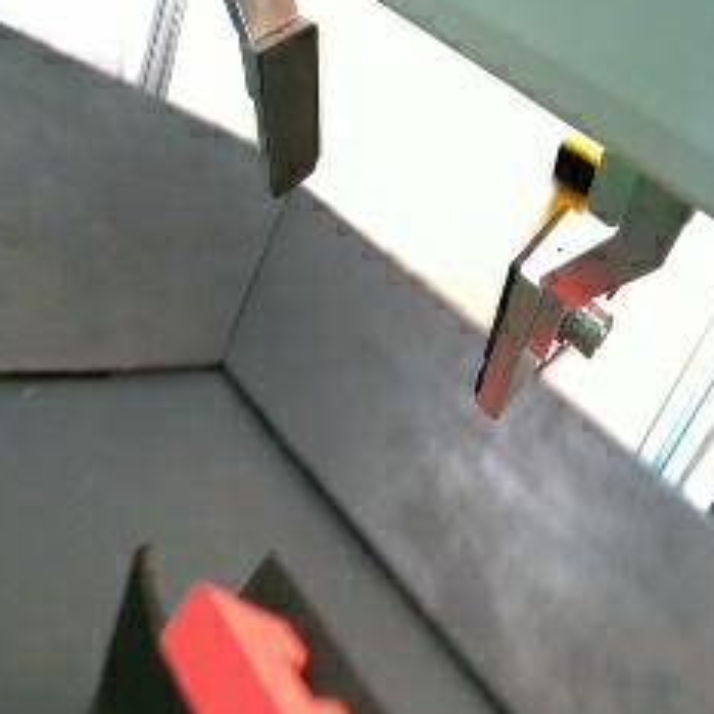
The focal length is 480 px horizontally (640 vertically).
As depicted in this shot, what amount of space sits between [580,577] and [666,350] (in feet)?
0.72

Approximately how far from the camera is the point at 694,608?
35.9 centimetres

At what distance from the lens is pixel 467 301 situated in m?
0.59

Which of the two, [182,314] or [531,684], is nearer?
[531,684]

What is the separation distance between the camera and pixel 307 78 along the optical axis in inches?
5.81

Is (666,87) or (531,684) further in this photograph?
(531,684)

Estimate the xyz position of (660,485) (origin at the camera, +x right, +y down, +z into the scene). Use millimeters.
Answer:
(256, 81, 403)

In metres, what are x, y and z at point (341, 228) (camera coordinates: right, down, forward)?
(-0.018, -0.115, 0.573)

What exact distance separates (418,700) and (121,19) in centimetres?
100.6

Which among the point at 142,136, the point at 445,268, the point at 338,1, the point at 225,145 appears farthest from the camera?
the point at 338,1

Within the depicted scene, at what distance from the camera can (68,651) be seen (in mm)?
235

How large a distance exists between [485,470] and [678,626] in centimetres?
16.2

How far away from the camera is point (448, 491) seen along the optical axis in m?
0.42

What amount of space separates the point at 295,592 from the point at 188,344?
0.25 metres

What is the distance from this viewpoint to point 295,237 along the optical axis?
0.57 metres

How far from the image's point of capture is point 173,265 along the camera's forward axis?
0.47 metres

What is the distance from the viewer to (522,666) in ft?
1.15

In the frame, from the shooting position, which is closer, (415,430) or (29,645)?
(29,645)

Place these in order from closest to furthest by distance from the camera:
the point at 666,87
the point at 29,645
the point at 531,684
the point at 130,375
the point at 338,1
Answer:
the point at 666,87
the point at 29,645
the point at 531,684
the point at 130,375
the point at 338,1

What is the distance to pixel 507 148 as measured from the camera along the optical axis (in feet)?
1.85

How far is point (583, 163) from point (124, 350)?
0.45 metres

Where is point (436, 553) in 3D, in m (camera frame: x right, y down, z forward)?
(0.065, 0.121, 0.393)

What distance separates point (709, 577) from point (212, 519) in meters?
0.38
